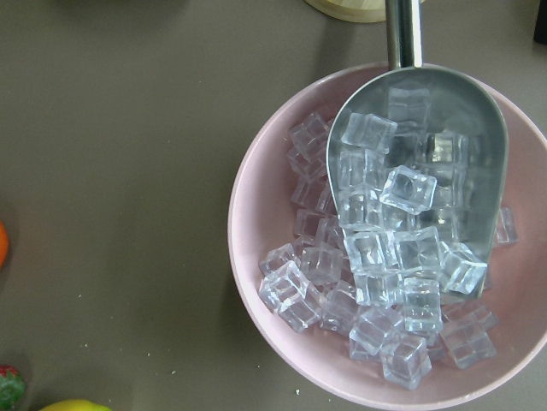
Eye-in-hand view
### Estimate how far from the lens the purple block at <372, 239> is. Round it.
Not in view

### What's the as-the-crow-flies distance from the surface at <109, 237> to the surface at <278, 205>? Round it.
~15 cm

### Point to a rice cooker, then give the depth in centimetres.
Not visible

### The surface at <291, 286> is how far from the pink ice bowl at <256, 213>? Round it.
~5 cm

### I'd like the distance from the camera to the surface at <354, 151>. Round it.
~24 cm

